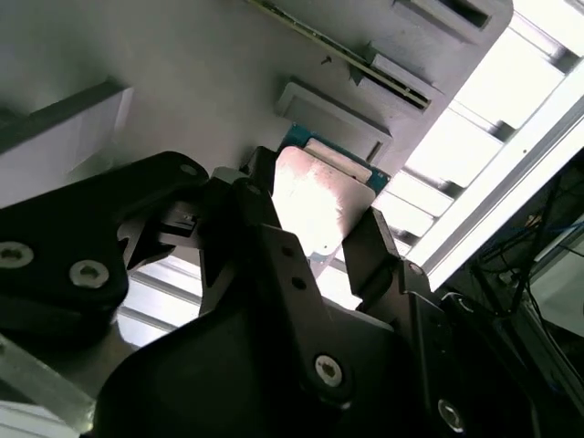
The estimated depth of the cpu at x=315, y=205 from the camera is 0.151 m.
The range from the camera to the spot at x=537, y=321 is 1.023 m.
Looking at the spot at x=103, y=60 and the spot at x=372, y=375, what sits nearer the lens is the spot at x=372, y=375.
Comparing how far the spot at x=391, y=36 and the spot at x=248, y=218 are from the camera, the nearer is the spot at x=248, y=218.
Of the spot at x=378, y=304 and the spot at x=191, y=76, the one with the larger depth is the spot at x=191, y=76.
